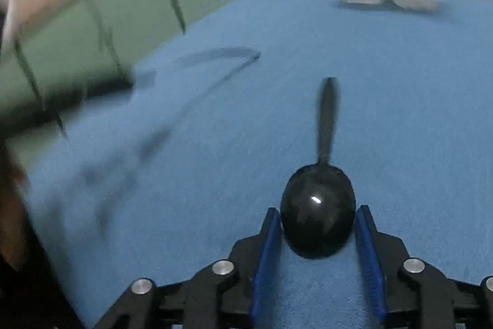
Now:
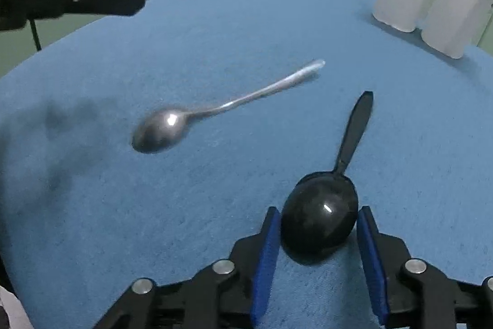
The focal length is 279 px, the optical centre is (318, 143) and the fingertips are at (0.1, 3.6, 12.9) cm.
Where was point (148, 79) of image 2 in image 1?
[156, 123]
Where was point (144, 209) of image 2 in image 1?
[172, 225]
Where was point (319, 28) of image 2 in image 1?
[293, 30]
